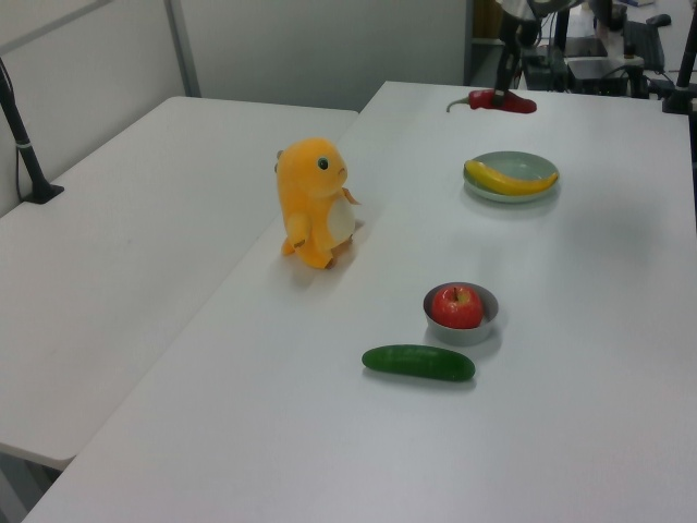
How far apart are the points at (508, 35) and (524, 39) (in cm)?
3.1
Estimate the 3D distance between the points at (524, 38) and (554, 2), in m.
0.175
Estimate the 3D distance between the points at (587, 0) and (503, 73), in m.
0.200
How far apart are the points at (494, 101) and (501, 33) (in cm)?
13.6
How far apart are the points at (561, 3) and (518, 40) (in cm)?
18.1
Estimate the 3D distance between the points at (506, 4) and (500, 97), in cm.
17.9
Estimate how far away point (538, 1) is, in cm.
106.6
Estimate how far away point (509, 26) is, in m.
1.227
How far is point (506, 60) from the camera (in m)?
1.257
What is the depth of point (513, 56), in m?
1.255
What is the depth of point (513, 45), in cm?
124.0
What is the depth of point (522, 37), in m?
1.228
